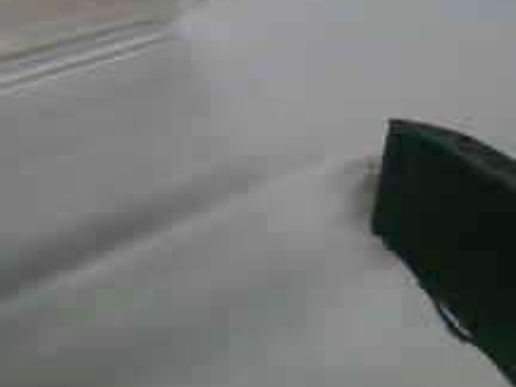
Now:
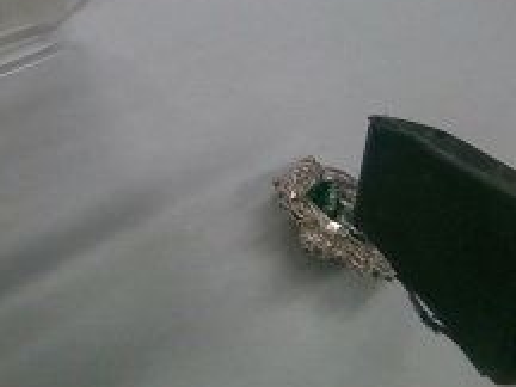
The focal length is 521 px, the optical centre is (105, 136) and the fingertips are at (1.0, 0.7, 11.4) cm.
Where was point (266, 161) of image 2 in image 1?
[354, 149]
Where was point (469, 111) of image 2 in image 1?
out of view
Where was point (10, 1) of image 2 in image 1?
out of view
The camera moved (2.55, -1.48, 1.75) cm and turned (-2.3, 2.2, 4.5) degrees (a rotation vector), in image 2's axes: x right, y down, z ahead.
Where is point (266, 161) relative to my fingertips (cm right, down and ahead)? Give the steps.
Same point in image 1: (354, 149)
Lens distortion: small
Without the rotation = (354, 149) rotated by (2.3, -2.2, -4.5) degrees = (329, 110)
Shift in x = 329 - 266 = 63 px
Pixels from centre = 329 - 105 = 224 px
Depth = (focal length * move right - pixels from centre * move ahead) / shift = (521 * 2.55 - 224 * 1.75) / 63 = (1328.55 - 392) / 63 = 936.55 / 63 = 14.9 cm
Right of the camera = (x - centre x) * depth / focal length = (266 - 105) * 14.9 / 521 = 4.6 cm
Down from the camera = (y - centre y) * depth / focal length = (161 - 136) * 14.9 / 521 = 0.7 cm
Offset = (right, down, depth) - fingertips = (4.6, 0.7, 14.9) - (1.0, 0.7, 11.4) = (3.6, 0.0, 3.5) cm
Is that point where the fingertips would close? no
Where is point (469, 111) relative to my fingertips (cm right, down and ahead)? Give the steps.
Same point in image 1: out of view, so can't triangulate
Estimated depth ~ 16.7 cm
Right of the camera = (x - centre x) * depth / focal length = (469 - 105) * 16.7 / 521 = 11.7 cm
Down from the camera = (y - centre y) * depth / focal length = (111 - 136) * 16.7 / 521 = -0.8 cm
Offset = (right, down, depth) - fingertips = (11.7, -0.8, 16.7) - (1.0, 0.7, 11.4) = (10.7, -1.5, 5.3) cm
Is that point where the fingertips would close? no
